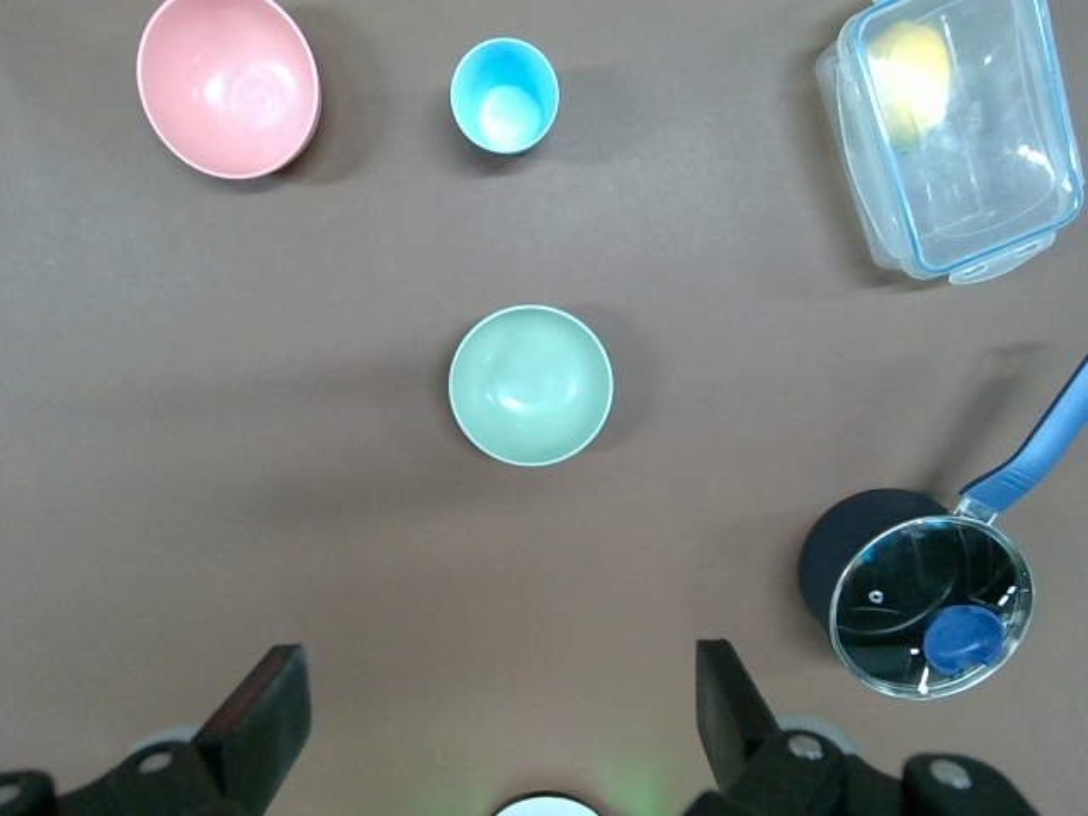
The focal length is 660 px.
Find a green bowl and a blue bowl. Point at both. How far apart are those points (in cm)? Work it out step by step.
Green bowl: at (531, 373), depth ≈ 58.0 cm
Blue bowl: at (504, 89), depth ≈ 53.4 cm
Difference in the image plane ≈ 23.0 cm
Depth difference = 58.0 - 53.4 = 4.6 cm
Total distance = √(difference in the image plane² + depth difference²) = √(23.0² + 4.6²) = 23.5 cm
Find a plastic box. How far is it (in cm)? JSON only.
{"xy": [942, 92], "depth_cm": 50.4}
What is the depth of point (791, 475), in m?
0.62
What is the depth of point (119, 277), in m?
0.57
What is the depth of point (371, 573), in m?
0.64
